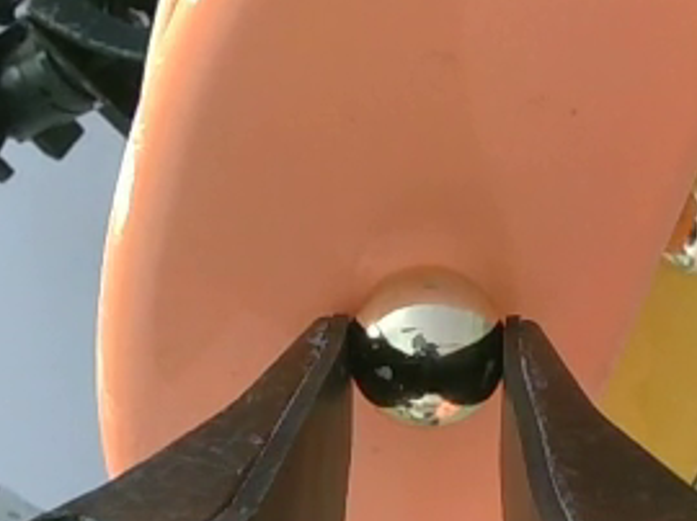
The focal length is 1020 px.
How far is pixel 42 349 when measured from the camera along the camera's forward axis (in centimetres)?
95.0

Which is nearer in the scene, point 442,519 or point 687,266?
point 442,519

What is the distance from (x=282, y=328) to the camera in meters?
0.152

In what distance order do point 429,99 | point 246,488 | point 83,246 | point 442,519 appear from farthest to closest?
point 83,246 → point 442,519 → point 429,99 → point 246,488

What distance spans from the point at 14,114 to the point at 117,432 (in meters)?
0.393

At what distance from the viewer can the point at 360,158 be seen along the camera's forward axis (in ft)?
0.450

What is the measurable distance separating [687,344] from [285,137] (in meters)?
0.147

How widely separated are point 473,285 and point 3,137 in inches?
16.99

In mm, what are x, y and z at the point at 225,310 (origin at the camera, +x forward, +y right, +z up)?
(150, -17, -7)

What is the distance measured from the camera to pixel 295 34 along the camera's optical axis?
0.419ft

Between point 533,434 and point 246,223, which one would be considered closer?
point 533,434

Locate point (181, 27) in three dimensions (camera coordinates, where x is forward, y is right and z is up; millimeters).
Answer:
(130, -21, 29)

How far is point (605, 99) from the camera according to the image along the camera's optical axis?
0.134 metres

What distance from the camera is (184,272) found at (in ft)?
0.479

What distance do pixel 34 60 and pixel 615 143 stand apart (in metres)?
0.403

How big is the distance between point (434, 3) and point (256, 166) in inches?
1.27

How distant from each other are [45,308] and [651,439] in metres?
0.754

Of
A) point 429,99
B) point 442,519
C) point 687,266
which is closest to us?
point 429,99

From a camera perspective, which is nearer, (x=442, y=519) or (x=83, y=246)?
(x=442, y=519)

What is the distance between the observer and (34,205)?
0.891 m

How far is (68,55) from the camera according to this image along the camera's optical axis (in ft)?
1.449

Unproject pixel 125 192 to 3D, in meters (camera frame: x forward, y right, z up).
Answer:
(0.143, -0.030, 0.009)

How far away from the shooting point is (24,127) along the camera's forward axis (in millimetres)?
525
